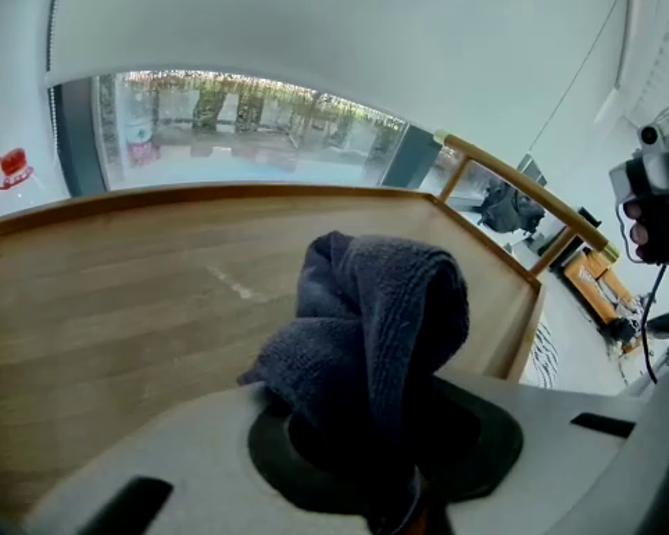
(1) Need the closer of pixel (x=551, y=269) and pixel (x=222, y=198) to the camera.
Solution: Pixel (x=222, y=198).
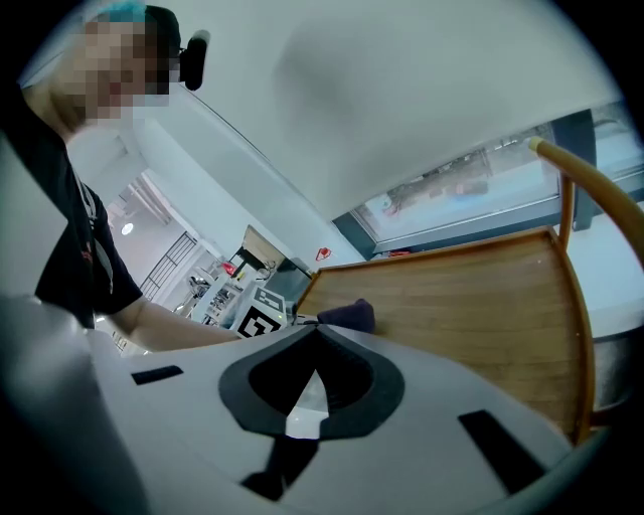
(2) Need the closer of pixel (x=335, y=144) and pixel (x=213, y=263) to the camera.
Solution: Pixel (x=335, y=144).
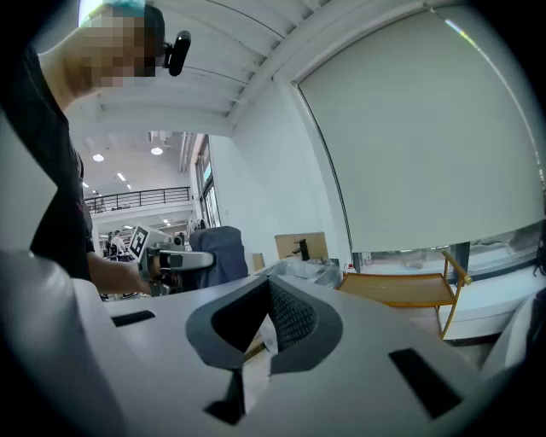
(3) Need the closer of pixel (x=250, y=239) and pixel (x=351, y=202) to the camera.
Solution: Pixel (x=351, y=202).
